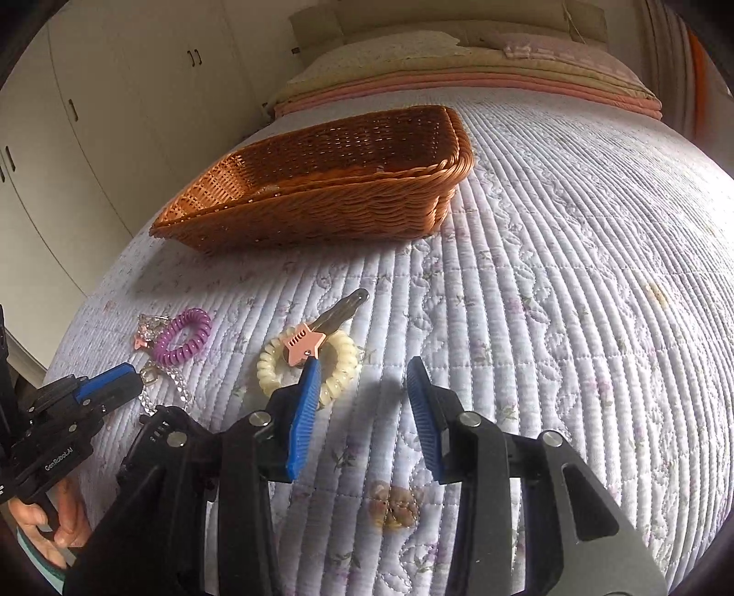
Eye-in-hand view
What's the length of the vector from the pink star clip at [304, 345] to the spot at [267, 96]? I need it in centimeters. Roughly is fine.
approximately 215cm
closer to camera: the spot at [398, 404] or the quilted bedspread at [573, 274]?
the spot at [398, 404]
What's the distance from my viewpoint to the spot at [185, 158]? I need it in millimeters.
approximately 1159mm
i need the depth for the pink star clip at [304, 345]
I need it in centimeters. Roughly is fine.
approximately 14cm
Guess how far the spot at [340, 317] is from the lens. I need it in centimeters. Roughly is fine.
approximately 15cm
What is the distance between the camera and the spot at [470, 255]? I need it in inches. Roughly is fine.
approximately 7in
